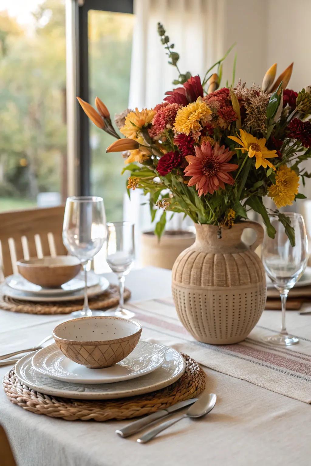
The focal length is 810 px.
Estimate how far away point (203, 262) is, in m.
1.540
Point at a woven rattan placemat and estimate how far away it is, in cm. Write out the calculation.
Position in the image: (110, 406)
Edges: (10, 400), (204, 387)
Apparent size = √((204 − 10)² + (400 − 387)²) = 194 px
Actual size ≈ 29.7 cm
Depth = focal length × actual size ÷ apparent size = 810 × 29.7 ÷ 194 = 124.0 cm
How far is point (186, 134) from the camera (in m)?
1.436
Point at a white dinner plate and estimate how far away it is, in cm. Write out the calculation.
Position in the image: (102, 389)
Edges: (21, 382), (181, 375)
Apparent size = √((181 − 21)² + (382 − 375)²) = 160 px
Actual size ≈ 25.0 cm
Depth = focal length × actual size ÷ apparent size = 810 × 25.0 ÷ 160 = 126.6 cm
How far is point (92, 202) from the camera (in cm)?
174.4
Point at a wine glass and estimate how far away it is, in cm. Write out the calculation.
Position in the image: (285, 266)
Edges: (280, 344), (288, 213)
Apparent size = √((288 − 280)² + (344 − 213)²) = 131 px
Actual size ≈ 25.7 cm
Depth = focal length × actual size ÷ apparent size = 810 × 25.7 ÷ 131 = 158.9 cm
